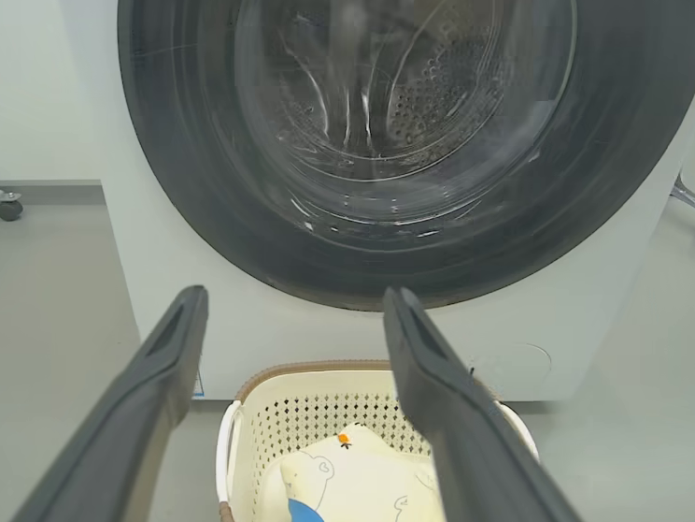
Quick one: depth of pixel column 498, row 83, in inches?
Estimated at 19.2 in.
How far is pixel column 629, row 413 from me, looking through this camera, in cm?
The camera is 70.0 cm from pixel column 629, row 413.
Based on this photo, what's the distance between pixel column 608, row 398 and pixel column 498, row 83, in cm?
Close to 49.8 cm.
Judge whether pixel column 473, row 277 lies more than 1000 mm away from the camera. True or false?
False
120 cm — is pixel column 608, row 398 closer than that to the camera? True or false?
True
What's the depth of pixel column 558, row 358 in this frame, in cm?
Somewhere near 65.2 cm.
